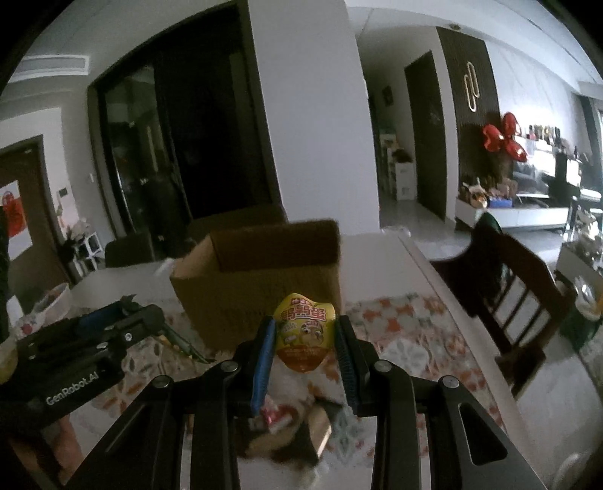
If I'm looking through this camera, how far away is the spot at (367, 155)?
123 centimetres
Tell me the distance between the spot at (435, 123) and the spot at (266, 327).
301 centimetres
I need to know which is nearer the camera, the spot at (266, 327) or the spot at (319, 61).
the spot at (266, 327)
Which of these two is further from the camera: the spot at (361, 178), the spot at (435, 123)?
the spot at (435, 123)
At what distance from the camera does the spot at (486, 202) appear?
158 centimetres
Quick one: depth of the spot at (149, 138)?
127 centimetres
